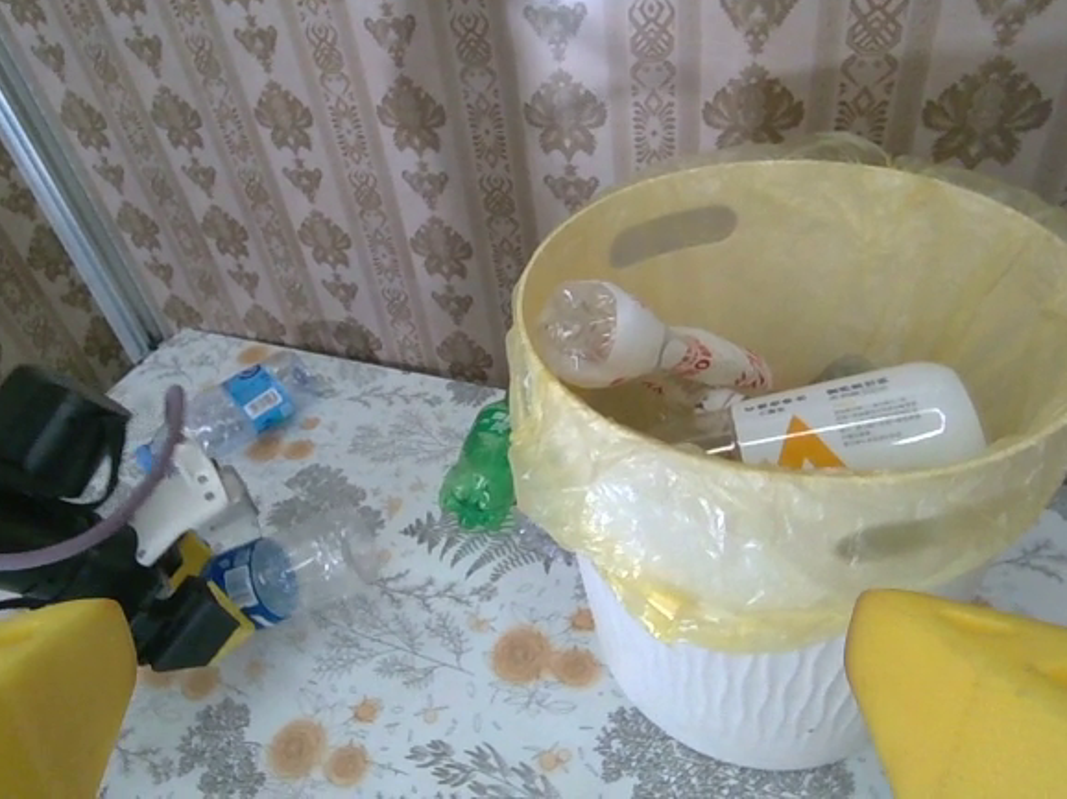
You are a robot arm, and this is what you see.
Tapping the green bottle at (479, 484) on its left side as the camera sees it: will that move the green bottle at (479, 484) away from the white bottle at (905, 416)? no
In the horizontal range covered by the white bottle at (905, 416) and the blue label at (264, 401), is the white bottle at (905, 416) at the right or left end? right
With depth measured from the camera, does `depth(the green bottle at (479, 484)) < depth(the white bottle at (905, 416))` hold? no
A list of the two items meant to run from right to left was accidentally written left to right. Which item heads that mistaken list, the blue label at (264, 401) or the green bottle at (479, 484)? the blue label
